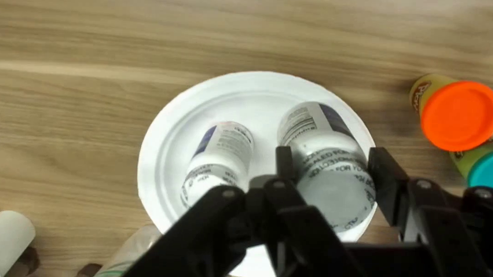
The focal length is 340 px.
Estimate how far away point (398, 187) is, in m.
0.13
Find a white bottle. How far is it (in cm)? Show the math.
Location: (221, 159)
Opposite edges: (191, 159), (246, 176)
Span in the image = sqrt((246 - 191)^2 + (176 - 159)^2) = 58 px
Real span: about 4.2 cm
Distance = focal length * real span / span in the image = 340 * 4.2 / 58 = 24.6 cm
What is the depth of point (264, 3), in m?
0.27
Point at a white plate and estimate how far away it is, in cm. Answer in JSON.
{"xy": [245, 97], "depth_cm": 28.5}
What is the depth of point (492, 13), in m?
0.26
